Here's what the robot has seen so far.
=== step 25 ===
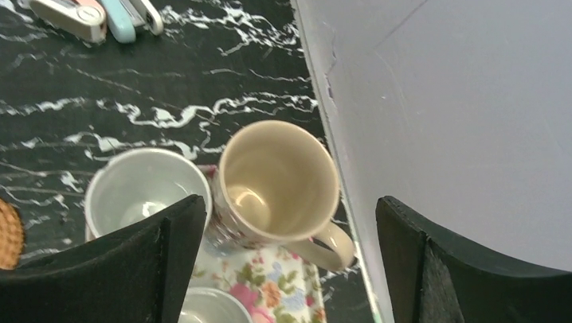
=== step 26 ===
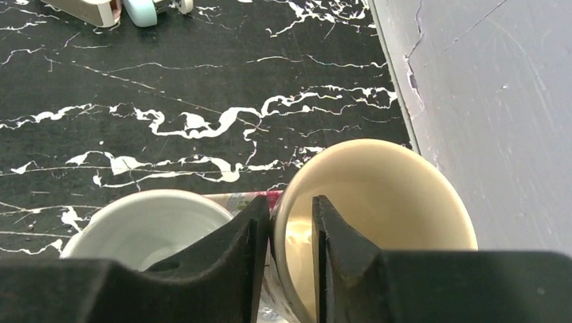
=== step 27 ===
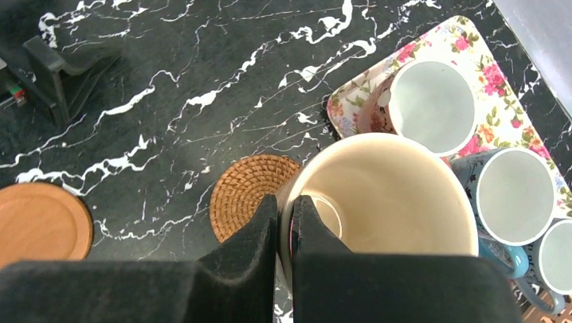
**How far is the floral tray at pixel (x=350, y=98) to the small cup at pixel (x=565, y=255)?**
26.4 cm

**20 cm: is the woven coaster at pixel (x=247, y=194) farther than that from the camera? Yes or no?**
yes

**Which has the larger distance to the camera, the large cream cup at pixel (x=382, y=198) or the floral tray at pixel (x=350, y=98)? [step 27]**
the floral tray

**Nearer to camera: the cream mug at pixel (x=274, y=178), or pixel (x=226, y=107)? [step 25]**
the cream mug at pixel (x=274, y=178)

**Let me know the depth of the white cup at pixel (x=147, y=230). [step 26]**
17.2 cm

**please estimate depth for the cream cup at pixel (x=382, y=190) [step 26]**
17.8 cm

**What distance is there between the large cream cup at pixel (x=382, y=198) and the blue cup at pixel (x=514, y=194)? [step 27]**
20.3 cm

